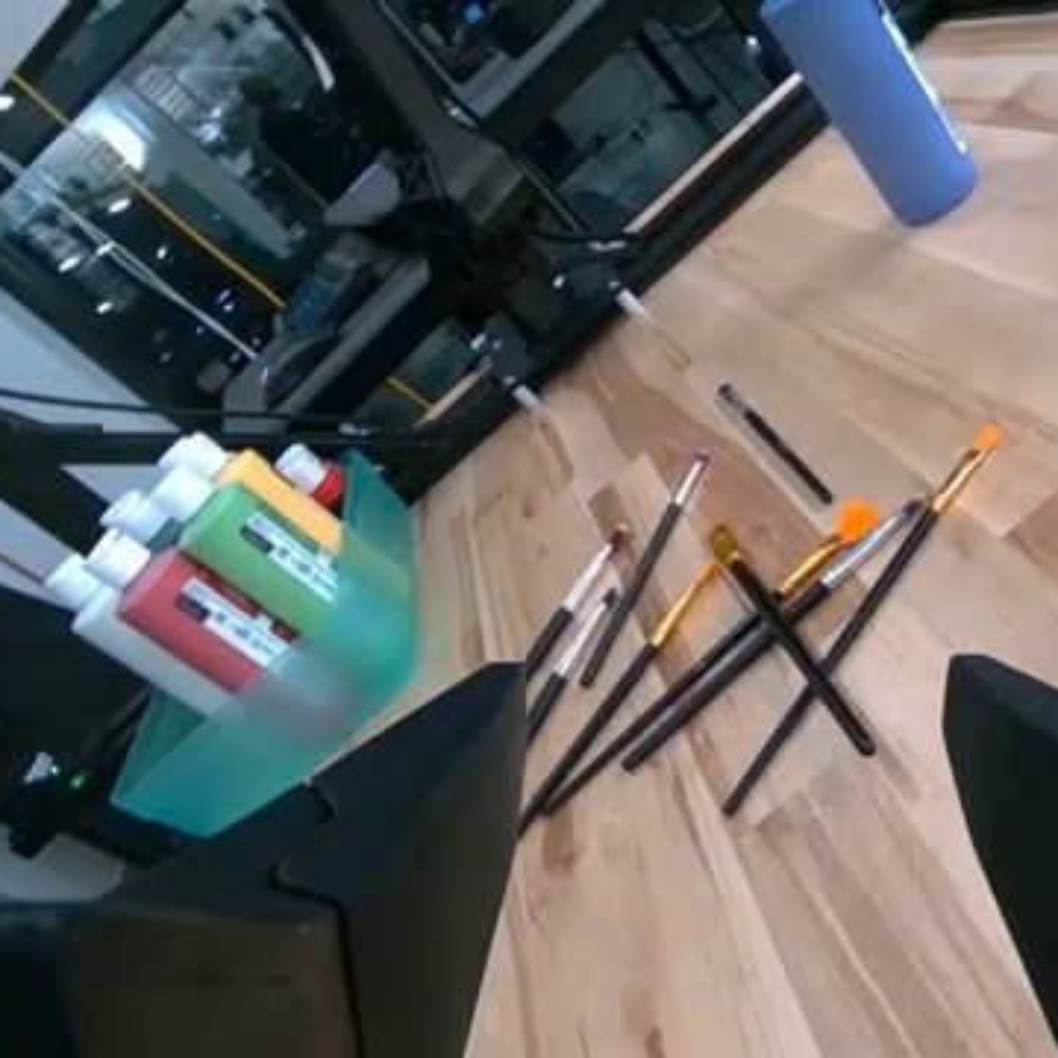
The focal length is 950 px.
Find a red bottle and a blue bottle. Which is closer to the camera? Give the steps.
Red bottle: pixel (189, 612), depth ≈ 50.6 cm
Blue bottle: pixel (841, 42), depth ≈ 44.8 cm
Depths: 44.8 < 50.6
Closer: blue bottle
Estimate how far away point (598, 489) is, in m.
0.555
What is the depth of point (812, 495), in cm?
41.0
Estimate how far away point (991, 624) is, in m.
0.298
